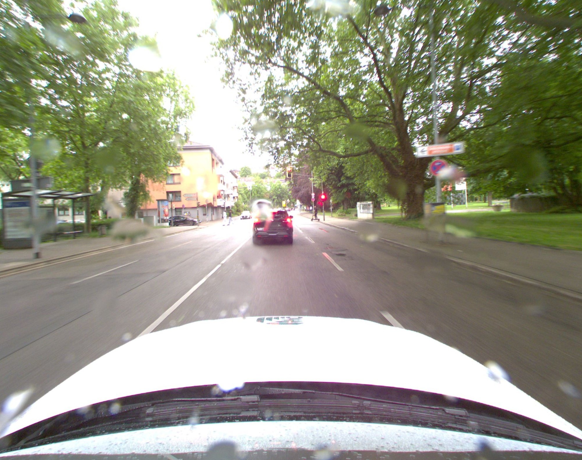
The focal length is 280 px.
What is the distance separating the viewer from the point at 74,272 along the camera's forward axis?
7957 mm

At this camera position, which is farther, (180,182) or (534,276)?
(180,182)

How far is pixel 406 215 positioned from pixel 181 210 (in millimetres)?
34975

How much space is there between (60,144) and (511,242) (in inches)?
1005

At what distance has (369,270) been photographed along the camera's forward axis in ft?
23.8

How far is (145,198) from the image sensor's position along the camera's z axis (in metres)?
27.7

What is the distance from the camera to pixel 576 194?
25553 millimetres

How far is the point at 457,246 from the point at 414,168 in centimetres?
1230

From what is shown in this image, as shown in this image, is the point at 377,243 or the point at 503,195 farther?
the point at 503,195

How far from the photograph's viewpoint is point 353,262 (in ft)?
26.9

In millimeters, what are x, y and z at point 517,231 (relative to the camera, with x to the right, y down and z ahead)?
(8844, 7, 11660)

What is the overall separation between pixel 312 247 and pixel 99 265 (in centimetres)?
754

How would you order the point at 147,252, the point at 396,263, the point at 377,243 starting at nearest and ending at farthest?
the point at 396,263 → the point at 147,252 → the point at 377,243

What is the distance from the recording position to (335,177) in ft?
146

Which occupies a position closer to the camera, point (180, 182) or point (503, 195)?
point (503, 195)

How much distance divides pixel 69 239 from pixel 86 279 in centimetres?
1364

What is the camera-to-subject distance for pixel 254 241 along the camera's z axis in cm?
1262

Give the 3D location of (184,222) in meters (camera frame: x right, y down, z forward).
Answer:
(-12.37, -0.82, 31.97)

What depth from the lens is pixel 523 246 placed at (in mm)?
9272

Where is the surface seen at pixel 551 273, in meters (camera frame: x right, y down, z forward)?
(5.27, 0.84, 6.16)

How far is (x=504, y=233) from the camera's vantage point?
11.3m

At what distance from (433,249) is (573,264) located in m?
3.39

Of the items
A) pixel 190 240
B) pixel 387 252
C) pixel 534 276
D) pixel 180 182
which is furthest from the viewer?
pixel 180 182
